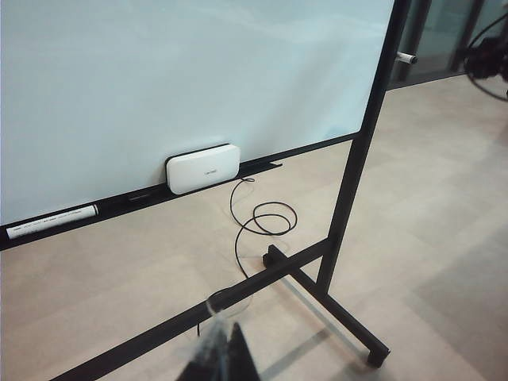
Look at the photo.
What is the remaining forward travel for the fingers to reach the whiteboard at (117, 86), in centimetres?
Around 40.2 cm.
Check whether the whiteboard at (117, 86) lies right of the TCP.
No.
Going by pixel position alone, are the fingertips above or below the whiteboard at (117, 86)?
Below.
